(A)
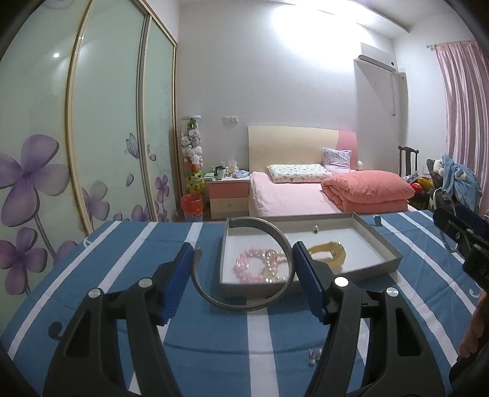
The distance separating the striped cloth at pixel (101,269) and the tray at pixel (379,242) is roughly 22.8 inches.
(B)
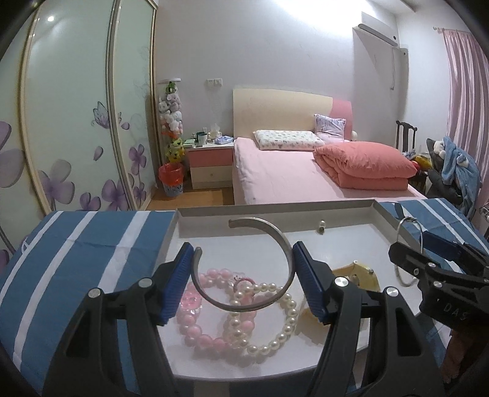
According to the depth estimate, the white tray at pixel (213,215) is 10.0 inches from the camera.
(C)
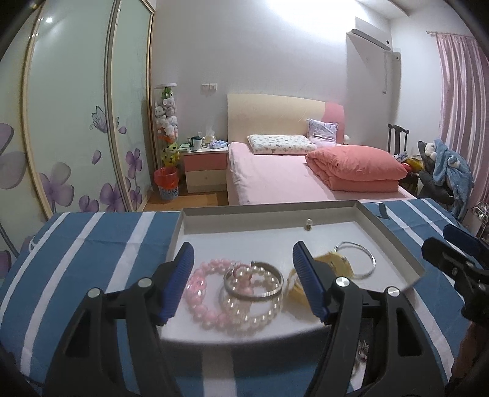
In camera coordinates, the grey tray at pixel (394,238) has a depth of 8.7 inches.
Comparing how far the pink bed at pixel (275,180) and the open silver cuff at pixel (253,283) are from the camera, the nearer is the open silver cuff.
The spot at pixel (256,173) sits 52.0 inches from the camera.
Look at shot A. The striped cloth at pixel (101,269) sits 10.9 inches from the camera.
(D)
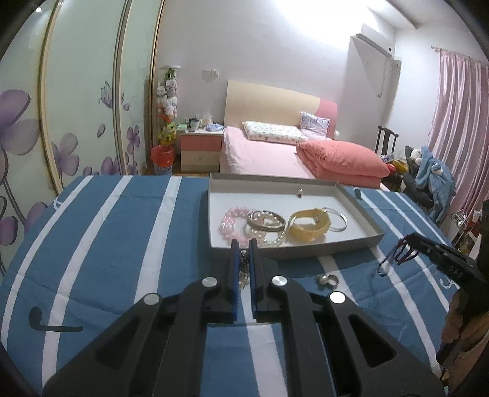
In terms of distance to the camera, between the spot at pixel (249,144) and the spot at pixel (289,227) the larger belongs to the spot at pixel (249,144).
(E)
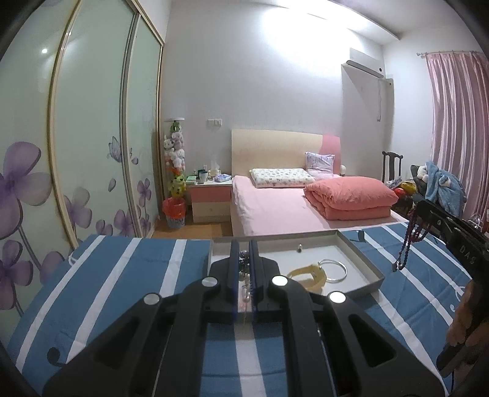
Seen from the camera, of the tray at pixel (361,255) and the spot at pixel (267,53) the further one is the spot at pixel (267,53).
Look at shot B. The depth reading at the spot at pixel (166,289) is 2.8 inches.
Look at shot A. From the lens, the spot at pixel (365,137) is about 86.1 inches away.
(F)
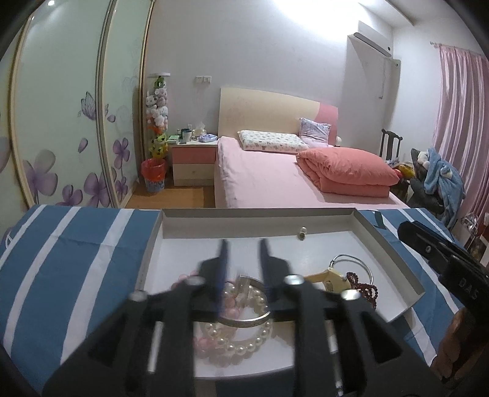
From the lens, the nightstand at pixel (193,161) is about 70.1 inches away.
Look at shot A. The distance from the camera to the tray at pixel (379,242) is 12.5 inches.
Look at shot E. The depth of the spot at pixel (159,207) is 83.6 inches.
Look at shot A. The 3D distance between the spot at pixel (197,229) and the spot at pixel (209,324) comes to 10.7 inches.
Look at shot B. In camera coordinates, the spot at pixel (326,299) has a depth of 2.6 inches.
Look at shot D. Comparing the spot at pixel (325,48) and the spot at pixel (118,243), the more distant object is the spot at pixel (325,48).
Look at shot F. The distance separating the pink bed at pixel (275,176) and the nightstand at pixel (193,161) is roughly 35.8 inches.
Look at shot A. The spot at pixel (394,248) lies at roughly 10.5 inches from the camera.
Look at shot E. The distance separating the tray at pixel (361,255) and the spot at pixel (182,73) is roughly 95.9 inches.
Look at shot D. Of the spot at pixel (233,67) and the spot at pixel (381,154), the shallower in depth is the spot at pixel (233,67).
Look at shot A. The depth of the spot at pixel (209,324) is 7.9 inches.
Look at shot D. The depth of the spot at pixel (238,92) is 74.3 inches.
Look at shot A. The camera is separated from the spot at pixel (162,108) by 65.1 inches.
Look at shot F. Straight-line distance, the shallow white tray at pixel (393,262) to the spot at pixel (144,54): 94.1 inches.
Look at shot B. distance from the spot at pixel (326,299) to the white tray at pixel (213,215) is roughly 8.1 inches
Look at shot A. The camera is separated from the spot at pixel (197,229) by 17.6 inches.
